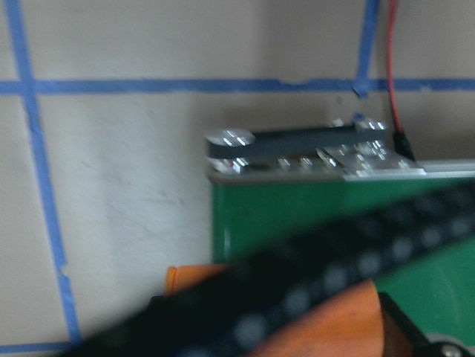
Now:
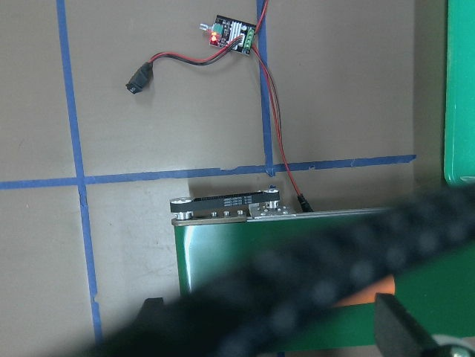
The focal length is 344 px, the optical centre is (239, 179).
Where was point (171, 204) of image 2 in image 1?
[210, 145]
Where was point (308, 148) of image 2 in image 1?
[429, 55]
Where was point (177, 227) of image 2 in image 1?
[219, 186]
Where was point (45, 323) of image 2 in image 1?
out of view
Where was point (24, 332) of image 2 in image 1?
out of view
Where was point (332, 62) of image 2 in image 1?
out of view
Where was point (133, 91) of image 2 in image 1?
out of view
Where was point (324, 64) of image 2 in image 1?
out of view
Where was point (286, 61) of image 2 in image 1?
out of view
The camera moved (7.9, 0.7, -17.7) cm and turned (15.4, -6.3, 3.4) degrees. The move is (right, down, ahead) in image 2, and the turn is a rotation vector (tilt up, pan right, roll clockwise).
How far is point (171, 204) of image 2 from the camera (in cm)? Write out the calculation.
Same point in image 1: (210, 145)
Lens distortion: small
Corrected for the turn = (210, 145) rotated by (-15.4, 6.3, -3.4) degrees = (249, 239)
Disparity in x = 249 - 171 = 78 px
Pixels from centre = 249 - 239 = 10 px
Depth = (focal length * move right - pixels from centre * move ahead) / disparity = (344 * 7.9 - 10 * (-17.7)) / 78 = (2717.6 - (-177)) / 78 = 2894.6 / 78 = 37.1 cm
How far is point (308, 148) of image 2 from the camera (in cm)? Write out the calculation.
Same point in image 1: (429, 55)
Lens distortion: small
Corrected for the turn = (429, 55) rotated by (-15.4, 6.3, -3.4) degrees = (462, 136)
Disparity in x = 462 - 308 = 154 px
Pixels from centre = 462 - 239 = 223 px
Depth = (focal length * move right - pixels from centre * move ahead) / disparity = (344 * 7.9 - 223 * (-17.7)) / 154 = (2717.6 - (-3947.1)) / 154 = 6664.7 / 154 = 43.3 cm
